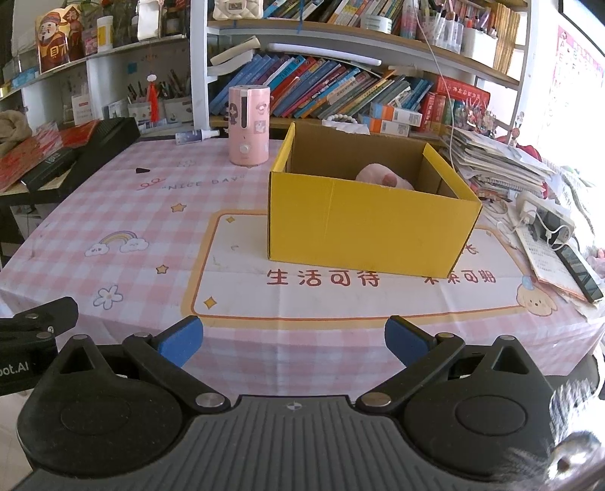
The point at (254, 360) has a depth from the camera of 0.260 m.
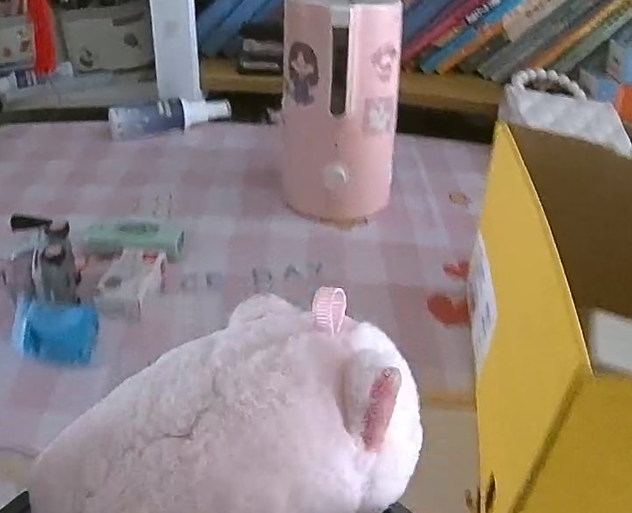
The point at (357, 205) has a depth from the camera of 0.474 m.
